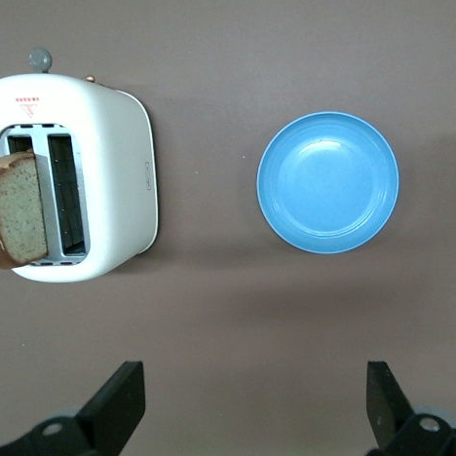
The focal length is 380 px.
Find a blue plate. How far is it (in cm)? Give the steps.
Pixel: (328, 172)
Opposite edges: (257, 182), (398, 182)
Size in pixels = 398 - 257 = 141 px
Real size ≈ 19.8 cm
Distance from the camera = focal length * real size / size in pixels = 380 * 19.8 / 141 = 53.4 cm
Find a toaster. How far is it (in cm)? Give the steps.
Pixel: (86, 130)
Opposite edges: (60, 75), (79, 280)
Size in pixels = sqrt((79 - 60)^2 + (280 - 75)^2) = 206 px
Real size ≈ 21.6 cm
Distance from the camera = focal length * real size / size in pixels = 380 * 21.6 / 206 = 39.8 cm
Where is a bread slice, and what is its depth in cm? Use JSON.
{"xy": [3, 190], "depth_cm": 34.4}
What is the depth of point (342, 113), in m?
0.509
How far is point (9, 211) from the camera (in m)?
0.351
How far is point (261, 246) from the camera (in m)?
0.573
